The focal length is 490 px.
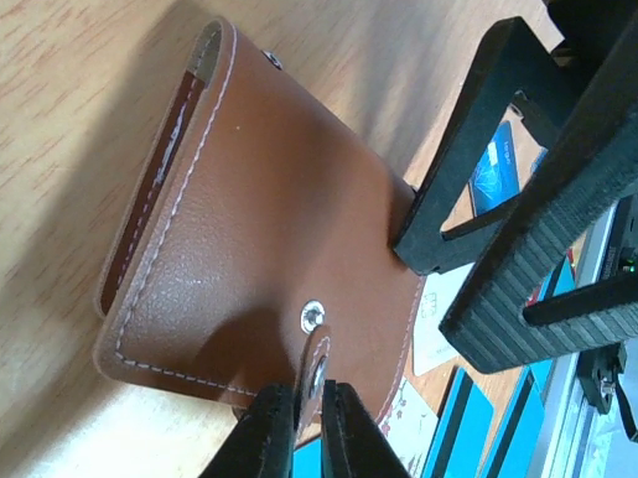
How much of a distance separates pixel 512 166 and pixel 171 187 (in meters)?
0.206

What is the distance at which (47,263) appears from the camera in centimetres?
9.1

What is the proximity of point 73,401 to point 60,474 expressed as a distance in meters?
0.014

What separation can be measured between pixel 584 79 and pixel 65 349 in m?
0.155

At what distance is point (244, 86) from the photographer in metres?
0.101

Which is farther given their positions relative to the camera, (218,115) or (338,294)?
(338,294)

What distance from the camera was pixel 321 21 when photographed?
14.4 cm

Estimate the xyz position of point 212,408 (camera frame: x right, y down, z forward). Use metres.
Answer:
(-0.027, 0.042, 0.120)

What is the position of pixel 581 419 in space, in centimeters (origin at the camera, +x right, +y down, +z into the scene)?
(19.3, 13.2, 35.9)

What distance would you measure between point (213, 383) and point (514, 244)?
0.216 feet

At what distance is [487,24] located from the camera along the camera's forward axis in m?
0.228

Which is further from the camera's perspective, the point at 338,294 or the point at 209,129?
the point at 338,294

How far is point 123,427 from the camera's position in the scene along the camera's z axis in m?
0.103

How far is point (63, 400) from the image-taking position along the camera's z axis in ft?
0.307

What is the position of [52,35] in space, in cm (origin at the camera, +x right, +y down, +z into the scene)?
(-5.1, -3.9, 9.0)

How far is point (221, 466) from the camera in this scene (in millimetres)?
62

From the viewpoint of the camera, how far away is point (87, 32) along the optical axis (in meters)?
0.095

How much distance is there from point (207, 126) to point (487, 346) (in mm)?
72

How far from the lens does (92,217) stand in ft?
0.317

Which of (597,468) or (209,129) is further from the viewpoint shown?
(597,468)

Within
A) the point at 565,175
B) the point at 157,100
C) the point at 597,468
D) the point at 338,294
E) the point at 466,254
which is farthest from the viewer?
the point at 597,468

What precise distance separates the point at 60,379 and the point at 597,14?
14.4 cm

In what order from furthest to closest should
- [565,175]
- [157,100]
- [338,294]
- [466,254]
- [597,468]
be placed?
[597,468] > [466,254] > [338,294] > [157,100] > [565,175]
